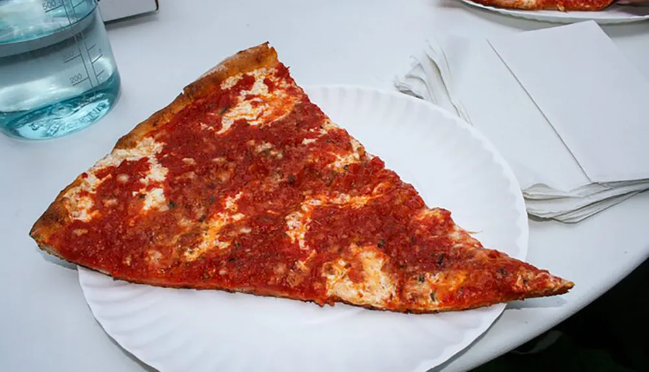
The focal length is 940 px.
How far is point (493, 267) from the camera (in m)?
0.405
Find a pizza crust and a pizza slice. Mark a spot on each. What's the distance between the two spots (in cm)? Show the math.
Pizza crust: at (156, 121), depth ≈ 50.4 cm
Pizza slice: at (272, 208), depth ≈ 45.9 cm
Offset in the image plane ≈ 7.9 cm
Depth offset = 50.4 - 45.9 = 4.5 cm
Straight-line distance = sqrt(offset in the image plane^2 + depth offset^2) = sqrt(7.9^2 + 4.5^2) = 9.1 cm
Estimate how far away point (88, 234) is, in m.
0.444
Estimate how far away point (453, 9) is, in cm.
63.8
